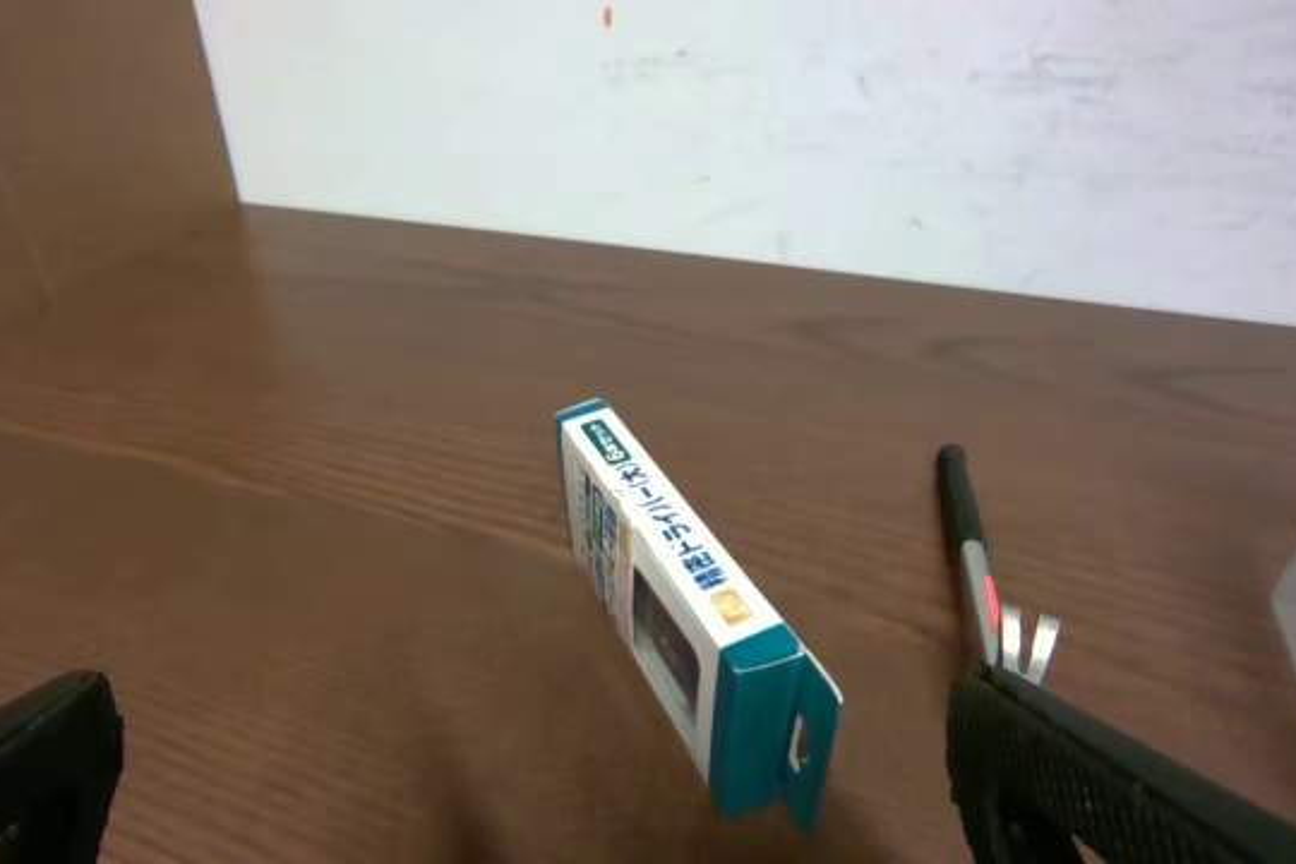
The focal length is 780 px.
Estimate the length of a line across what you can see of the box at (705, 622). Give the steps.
True size ~ 15.7 cm
Endpoints: (581, 406), (815, 814)
Apparent size = sqrt((815 - 581)**2 + (814 - 406)**2) = 470 px
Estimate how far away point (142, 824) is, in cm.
24.8
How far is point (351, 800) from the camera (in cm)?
25.6
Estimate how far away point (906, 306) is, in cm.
54.2
